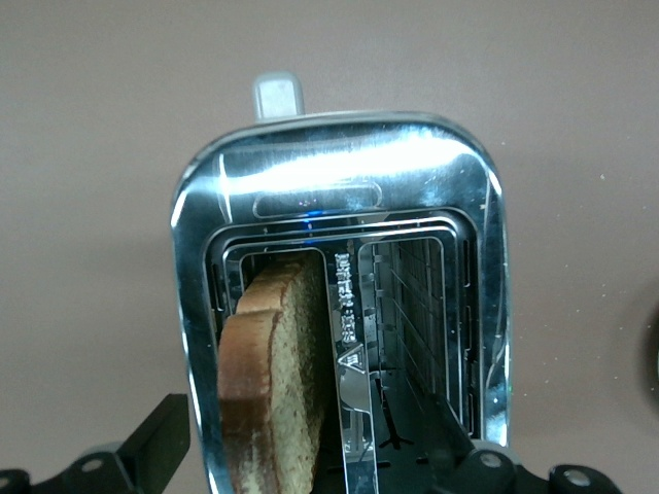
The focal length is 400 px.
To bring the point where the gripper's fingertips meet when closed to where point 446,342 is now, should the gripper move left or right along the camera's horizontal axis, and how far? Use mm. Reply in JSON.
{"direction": "right", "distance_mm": 63}

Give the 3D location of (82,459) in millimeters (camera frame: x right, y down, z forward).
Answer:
(-66, 55, 105)

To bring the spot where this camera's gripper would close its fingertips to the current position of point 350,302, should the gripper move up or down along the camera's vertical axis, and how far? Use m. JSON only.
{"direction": "up", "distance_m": 0.040}

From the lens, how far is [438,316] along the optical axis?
0.190 m

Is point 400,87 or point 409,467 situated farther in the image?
point 400,87

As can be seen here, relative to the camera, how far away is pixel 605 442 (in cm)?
40.4

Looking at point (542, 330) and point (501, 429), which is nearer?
point (501, 429)

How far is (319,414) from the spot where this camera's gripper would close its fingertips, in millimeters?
49

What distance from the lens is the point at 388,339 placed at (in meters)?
0.332

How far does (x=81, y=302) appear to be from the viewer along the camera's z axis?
1.179ft

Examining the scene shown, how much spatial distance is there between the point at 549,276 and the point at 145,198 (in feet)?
1.227

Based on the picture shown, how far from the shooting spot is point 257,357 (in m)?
0.141

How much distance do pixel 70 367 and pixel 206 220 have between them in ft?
0.996

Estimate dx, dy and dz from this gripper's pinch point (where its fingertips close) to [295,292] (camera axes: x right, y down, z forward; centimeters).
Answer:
(-0.7, -4.3, 1.9)

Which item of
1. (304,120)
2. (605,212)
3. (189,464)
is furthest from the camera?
(189,464)

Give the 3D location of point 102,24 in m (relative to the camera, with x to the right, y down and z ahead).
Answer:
(-0.187, -0.185, 0.321)

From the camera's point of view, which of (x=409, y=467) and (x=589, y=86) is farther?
(x=589, y=86)

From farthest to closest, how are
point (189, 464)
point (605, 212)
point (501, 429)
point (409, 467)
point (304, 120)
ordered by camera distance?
point (189, 464)
point (605, 212)
point (409, 467)
point (501, 429)
point (304, 120)

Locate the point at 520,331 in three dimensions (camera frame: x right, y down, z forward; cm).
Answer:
(18.0, 7.7, 38.1)

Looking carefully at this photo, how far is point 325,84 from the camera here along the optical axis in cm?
33.6

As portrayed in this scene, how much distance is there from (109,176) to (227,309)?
23.7cm

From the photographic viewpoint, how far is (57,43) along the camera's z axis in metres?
0.322

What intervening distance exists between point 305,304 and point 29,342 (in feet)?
1.049

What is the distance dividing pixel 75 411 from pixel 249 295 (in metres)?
0.325

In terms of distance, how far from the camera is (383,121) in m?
0.168

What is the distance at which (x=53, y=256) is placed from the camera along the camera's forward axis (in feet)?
1.153

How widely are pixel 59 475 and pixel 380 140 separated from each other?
0.153 meters
